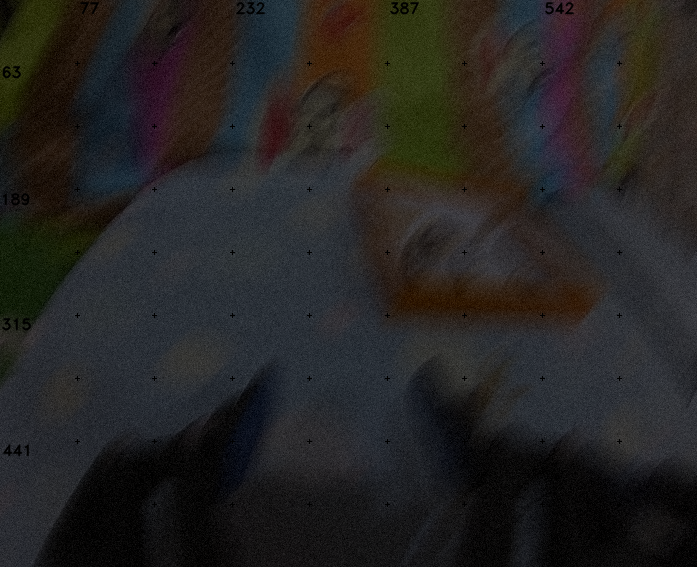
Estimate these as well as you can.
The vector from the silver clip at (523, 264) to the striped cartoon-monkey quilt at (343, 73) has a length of 15.8 inches.
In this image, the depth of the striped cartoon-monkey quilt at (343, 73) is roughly 16.1 inches.
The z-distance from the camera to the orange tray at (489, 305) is 7.6 inches.
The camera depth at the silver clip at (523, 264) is 10.8 inches.
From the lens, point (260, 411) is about 3.8 inches away.
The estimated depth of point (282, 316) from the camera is 7.2 inches.
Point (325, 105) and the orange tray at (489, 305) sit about 15.4 inches from each other.
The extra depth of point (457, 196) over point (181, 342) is 8.0 inches.
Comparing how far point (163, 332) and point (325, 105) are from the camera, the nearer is point (163, 332).
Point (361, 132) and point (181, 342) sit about 16.8 inches from each other.
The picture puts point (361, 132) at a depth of 17.7 inches.
